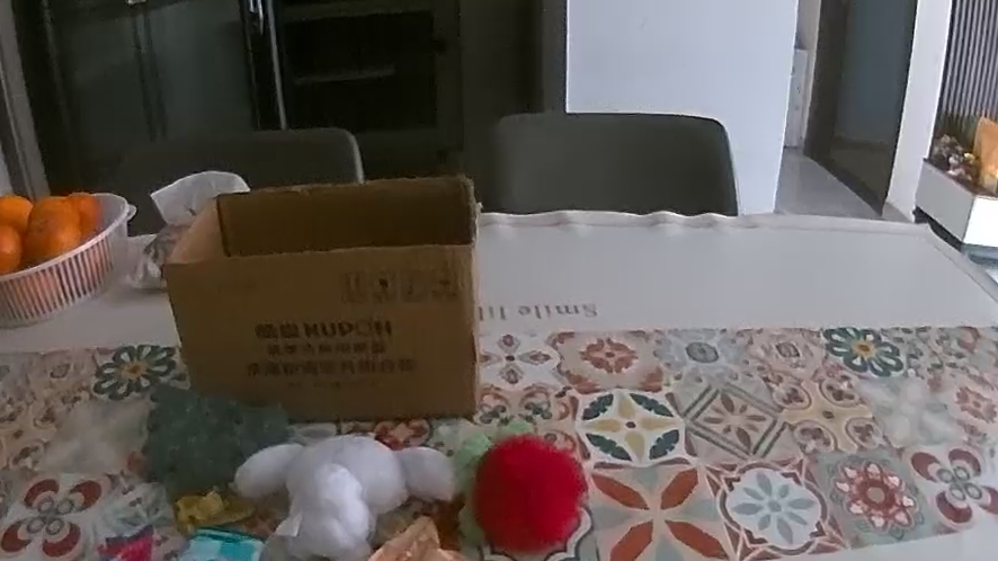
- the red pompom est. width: 6.9cm
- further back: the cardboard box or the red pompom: the cardboard box
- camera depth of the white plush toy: 40.9cm
